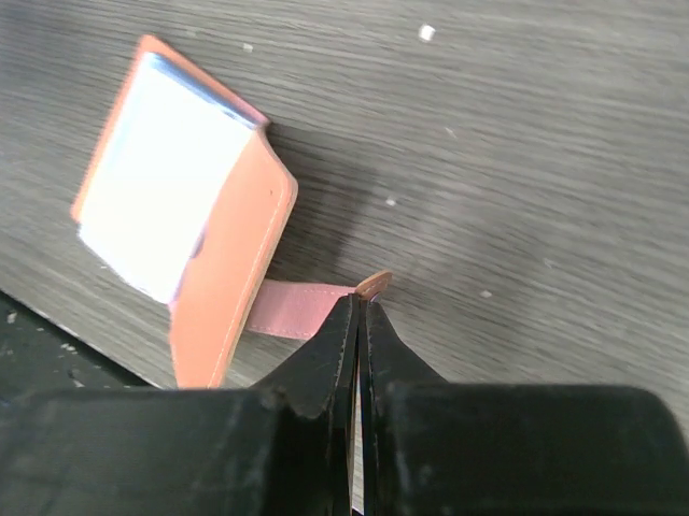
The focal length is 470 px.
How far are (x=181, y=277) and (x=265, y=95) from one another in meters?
0.088

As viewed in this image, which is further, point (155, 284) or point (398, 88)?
point (155, 284)

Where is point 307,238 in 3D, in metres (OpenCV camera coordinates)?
(-0.015, -0.008, 0.196)

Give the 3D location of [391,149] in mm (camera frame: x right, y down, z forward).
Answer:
(18, -41, 176)

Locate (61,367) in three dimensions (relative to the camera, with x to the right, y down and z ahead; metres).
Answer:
(-0.165, 0.064, 0.278)

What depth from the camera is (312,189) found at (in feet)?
0.633

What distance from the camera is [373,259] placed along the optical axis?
0.183 metres

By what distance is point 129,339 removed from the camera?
0.251m

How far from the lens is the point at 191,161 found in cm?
21.0

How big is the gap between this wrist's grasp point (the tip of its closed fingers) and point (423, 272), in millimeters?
37

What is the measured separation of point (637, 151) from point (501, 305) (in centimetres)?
6.5

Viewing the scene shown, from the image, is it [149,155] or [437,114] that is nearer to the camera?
[437,114]

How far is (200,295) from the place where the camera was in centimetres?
18.4

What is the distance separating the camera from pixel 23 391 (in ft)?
0.967

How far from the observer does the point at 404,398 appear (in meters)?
0.034

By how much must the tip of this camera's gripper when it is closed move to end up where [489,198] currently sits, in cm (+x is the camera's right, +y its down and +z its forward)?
(4.7, -3.8, 1.1)

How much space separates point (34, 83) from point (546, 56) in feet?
0.899

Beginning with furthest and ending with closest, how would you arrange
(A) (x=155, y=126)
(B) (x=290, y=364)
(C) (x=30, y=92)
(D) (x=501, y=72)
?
(C) (x=30, y=92) → (A) (x=155, y=126) → (D) (x=501, y=72) → (B) (x=290, y=364)

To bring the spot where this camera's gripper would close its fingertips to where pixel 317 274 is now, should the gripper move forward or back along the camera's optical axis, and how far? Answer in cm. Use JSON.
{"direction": "forward", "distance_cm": 4.5}

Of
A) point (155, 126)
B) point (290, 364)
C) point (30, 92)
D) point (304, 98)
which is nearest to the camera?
point (290, 364)

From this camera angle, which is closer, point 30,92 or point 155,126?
point 155,126

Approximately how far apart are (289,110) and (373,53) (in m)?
0.042

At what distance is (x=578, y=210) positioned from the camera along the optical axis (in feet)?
0.485

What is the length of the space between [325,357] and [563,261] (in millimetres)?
96

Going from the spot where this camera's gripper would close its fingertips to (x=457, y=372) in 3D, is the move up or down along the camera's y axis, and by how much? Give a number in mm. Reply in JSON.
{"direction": "down", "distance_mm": 25}

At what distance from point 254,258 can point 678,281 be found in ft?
0.435

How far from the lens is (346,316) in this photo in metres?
0.126
